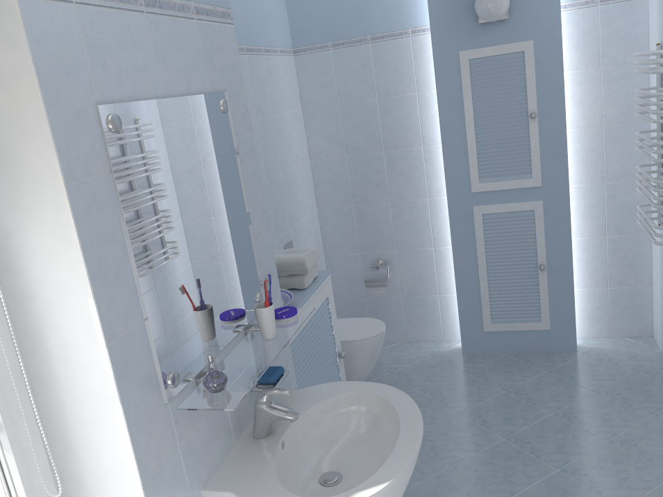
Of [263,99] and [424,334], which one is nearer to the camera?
[263,99]

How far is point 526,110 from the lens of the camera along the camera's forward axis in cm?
346

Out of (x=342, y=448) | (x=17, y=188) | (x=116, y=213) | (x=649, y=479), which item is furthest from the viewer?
(x=649, y=479)

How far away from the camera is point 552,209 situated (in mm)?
3579

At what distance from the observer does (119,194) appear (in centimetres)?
131

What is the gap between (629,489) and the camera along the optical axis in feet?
8.32

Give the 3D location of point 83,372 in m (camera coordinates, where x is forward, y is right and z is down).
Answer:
(1.28, -0.51, 0.26)

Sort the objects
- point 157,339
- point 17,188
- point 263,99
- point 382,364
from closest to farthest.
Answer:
point 17,188, point 157,339, point 263,99, point 382,364

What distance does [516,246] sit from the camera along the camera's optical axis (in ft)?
12.1

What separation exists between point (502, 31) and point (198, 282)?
2.55m

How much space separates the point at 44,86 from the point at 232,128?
2.50ft

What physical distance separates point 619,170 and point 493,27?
1.13m

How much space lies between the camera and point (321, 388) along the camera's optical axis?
199 cm

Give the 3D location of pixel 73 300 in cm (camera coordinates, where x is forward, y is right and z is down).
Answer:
(124, -52, 10)

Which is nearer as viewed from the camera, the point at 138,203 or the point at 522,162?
the point at 138,203

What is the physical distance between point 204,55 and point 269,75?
1845mm

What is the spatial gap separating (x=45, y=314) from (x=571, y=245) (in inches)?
121

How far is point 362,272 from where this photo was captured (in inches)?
167

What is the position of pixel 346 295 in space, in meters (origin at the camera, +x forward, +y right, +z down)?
(4.31, 0.11, 0.33)

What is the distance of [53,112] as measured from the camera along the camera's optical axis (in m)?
1.15

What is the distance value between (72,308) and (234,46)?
40.4 inches

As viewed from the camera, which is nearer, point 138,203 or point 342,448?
point 138,203

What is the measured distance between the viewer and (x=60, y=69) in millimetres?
1175
